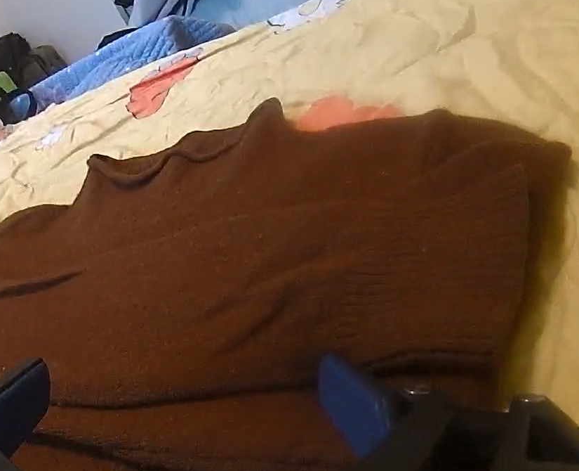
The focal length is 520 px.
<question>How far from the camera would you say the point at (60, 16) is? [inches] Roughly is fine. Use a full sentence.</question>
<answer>In camera coordinates, the point at (60, 16) has a depth of 98 in.</answer>
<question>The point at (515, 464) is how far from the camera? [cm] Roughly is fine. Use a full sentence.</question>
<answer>The z-distance from the camera to the point at (515, 464) is 7 cm.</answer>
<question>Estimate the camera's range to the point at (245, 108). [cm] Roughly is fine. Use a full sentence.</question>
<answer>From the viewpoint of this photo, the point at (245, 108) is 37 cm away.</answer>
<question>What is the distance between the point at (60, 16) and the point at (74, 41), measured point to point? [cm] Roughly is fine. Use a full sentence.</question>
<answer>The real-world distance between the point at (60, 16) and the point at (74, 41) is approximately 17 cm.</answer>
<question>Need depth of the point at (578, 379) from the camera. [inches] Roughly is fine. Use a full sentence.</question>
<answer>The camera is separated from the point at (578, 379) by 5 in.</answer>
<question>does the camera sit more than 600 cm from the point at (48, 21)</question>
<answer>nope</answer>
